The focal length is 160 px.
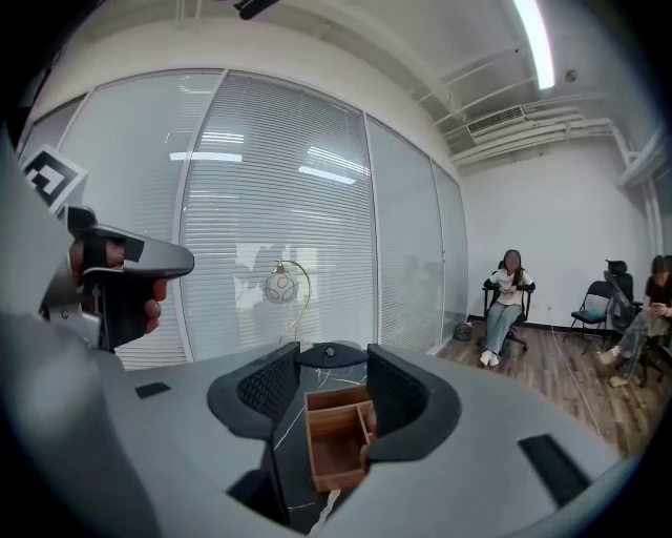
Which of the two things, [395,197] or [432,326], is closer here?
[395,197]

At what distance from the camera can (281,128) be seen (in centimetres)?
72.5

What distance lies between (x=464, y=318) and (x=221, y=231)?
303.9 centimetres

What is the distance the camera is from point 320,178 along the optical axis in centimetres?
84.8

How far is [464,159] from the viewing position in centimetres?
183.8

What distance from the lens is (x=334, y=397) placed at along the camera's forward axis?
279 millimetres

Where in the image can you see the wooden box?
(336, 435)

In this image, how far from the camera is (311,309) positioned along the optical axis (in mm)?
813

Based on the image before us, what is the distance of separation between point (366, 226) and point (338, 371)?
838mm

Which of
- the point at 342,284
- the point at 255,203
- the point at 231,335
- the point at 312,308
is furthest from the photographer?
the point at 342,284

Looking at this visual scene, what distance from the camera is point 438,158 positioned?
1670mm

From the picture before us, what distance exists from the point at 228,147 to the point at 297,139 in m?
0.394

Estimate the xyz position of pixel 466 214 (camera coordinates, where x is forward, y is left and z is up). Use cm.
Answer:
(207.5, -211.9, 84.1)

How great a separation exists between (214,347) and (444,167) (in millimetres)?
2952

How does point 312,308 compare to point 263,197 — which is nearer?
point 263,197

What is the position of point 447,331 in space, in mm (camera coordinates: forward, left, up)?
(1665, -1400, -810)

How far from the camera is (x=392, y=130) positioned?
1219 millimetres

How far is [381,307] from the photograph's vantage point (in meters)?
1.044
